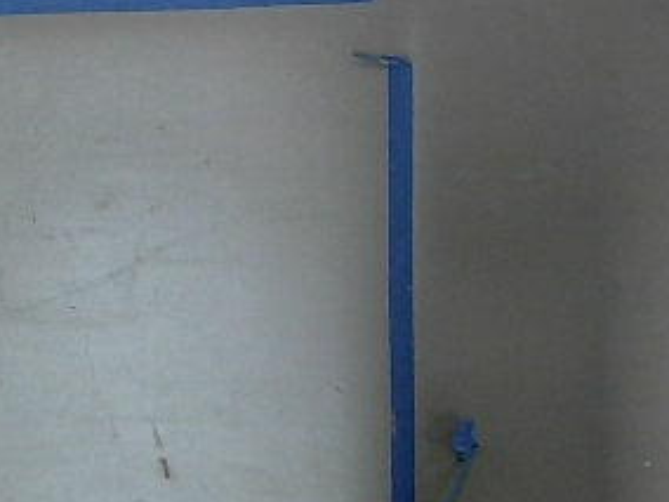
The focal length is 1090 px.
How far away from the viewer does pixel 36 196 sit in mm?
447

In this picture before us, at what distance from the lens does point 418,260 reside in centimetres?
45.1

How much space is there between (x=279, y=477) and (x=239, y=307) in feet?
0.248

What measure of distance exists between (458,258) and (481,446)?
81 mm

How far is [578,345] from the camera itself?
45.5cm

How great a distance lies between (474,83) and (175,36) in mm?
120

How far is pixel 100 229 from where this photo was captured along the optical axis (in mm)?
449

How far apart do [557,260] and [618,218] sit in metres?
0.029

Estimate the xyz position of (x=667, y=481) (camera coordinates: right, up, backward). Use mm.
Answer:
(141, -98, -463)

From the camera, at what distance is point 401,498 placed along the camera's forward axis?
463 mm

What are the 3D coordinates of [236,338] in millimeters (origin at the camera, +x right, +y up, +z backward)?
(-41, -37, -455)

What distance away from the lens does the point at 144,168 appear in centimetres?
44.6

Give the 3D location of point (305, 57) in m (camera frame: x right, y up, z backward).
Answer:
(-0.012, 0.076, -0.440)

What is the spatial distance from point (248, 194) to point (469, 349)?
0.112m

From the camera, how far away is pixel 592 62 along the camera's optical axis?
17.35 inches

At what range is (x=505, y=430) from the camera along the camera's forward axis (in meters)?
0.460

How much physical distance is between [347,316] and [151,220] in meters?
0.090

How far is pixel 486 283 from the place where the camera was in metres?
0.452
